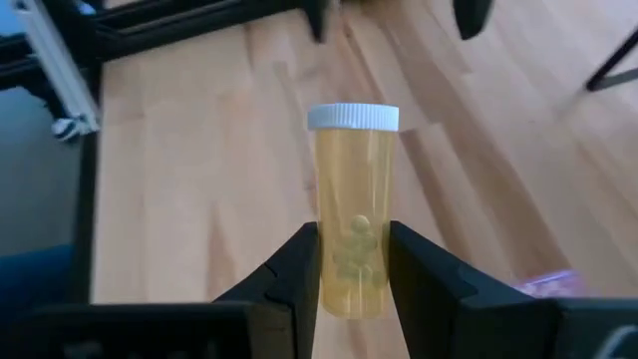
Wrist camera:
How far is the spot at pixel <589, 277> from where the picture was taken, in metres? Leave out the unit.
0.252
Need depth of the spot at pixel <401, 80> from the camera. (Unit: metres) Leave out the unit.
0.348
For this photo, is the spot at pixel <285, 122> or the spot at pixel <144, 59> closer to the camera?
spot at pixel <285, 122>
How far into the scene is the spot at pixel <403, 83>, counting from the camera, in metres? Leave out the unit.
0.346
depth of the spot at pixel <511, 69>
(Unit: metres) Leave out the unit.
0.339
